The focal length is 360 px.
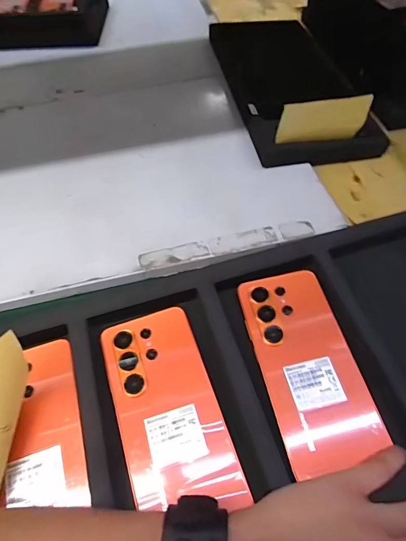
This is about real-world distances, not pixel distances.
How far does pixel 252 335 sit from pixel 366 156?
491 mm

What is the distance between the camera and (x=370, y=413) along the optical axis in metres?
0.278

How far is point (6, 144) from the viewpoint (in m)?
0.700

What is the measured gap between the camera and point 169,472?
0.261 meters

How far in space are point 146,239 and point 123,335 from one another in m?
0.473

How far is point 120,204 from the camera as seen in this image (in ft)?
2.494

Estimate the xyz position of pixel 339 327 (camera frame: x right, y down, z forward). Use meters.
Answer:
(0.120, 0.050, 0.319)

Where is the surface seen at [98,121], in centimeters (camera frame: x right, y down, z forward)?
(-21.4, -30.6, 74.4)

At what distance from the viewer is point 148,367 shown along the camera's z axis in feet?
0.994

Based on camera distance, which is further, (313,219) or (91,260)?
(91,260)

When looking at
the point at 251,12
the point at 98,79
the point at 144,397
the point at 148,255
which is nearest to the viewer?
the point at 144,397

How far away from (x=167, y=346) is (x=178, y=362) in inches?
0.69

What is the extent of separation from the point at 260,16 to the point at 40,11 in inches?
22.71

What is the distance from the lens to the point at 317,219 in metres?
0.614

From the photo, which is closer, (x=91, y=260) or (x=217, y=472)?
(x=217, y=472)

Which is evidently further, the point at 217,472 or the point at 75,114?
the point at 75,114

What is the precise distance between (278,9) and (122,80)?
0.551 metres

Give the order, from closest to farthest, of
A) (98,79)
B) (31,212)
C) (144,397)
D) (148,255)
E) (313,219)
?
1. (144,397)
2. (148,255)
3. (313,219)
4. (31,212)
5. (98,79)

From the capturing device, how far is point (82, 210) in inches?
29.39

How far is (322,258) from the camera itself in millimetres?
345

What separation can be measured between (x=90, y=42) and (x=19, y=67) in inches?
7.11

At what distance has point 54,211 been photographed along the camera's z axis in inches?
28.75

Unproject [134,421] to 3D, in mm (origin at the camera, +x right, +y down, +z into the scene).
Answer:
(-53, 116, 279)
